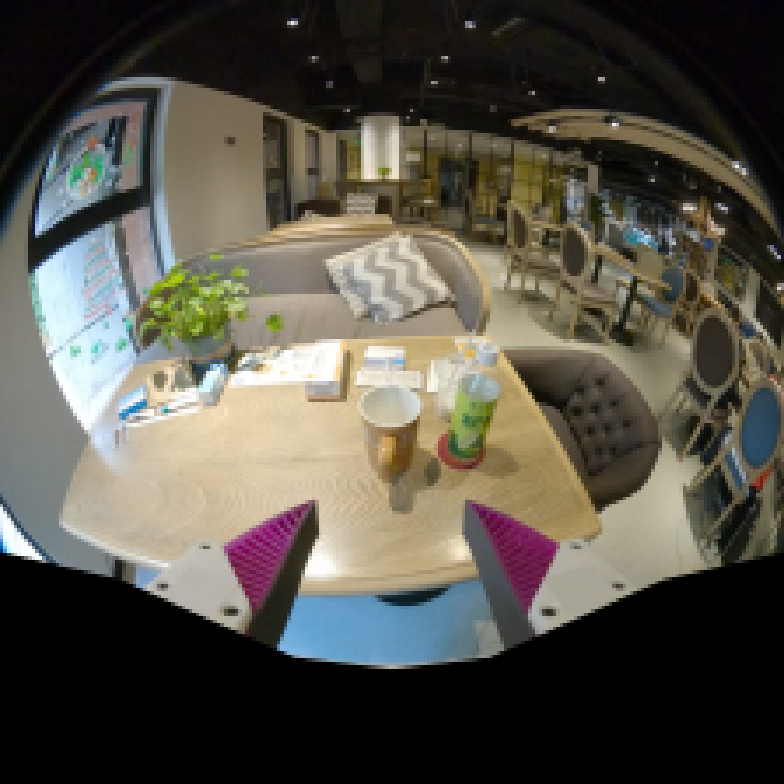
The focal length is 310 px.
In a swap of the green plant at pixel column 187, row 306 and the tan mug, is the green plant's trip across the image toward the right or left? right
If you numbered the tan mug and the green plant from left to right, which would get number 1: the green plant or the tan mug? the green plant
